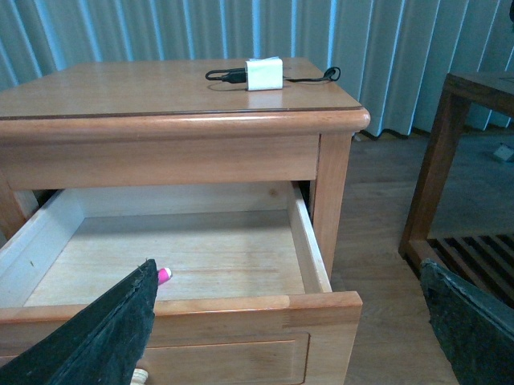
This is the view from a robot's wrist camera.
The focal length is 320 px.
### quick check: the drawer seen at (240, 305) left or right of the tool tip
left

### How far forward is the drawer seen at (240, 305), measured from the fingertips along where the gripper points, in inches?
3.6 inches

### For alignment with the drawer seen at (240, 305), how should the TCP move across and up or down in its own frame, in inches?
left by 0.8 inches and down by 4.8 inches

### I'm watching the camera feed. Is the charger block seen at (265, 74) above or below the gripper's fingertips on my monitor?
above

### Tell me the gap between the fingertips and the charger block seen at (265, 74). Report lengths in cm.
37.2 centimetres

